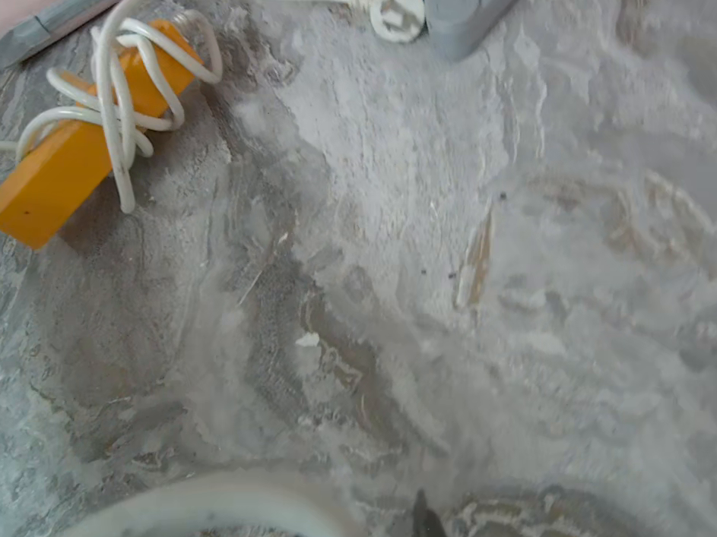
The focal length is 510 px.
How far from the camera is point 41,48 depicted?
1.515 ft

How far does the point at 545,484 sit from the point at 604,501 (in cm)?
2.2

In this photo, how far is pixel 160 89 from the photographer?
31.8 cm

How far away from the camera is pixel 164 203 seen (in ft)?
1.121

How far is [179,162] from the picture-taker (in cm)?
35.2

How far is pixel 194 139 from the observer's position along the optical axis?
0.356m

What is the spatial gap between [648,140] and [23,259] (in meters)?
0.403

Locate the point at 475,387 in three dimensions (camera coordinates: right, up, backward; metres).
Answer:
(0.053, -0.050, -0.231)

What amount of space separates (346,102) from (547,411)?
0.681ft

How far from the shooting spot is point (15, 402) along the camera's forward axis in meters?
0.321

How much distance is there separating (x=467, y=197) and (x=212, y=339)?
0.158 m

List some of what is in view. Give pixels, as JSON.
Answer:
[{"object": "cord", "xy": [148, 525]}]

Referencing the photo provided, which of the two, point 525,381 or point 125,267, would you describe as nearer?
point 525,381

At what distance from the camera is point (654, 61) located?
0.851 feet

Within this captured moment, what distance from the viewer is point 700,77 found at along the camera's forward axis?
247mm

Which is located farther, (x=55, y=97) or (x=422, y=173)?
(x=55, y=97)

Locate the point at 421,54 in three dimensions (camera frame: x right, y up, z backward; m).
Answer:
(0.040, 0.126, -0.315)
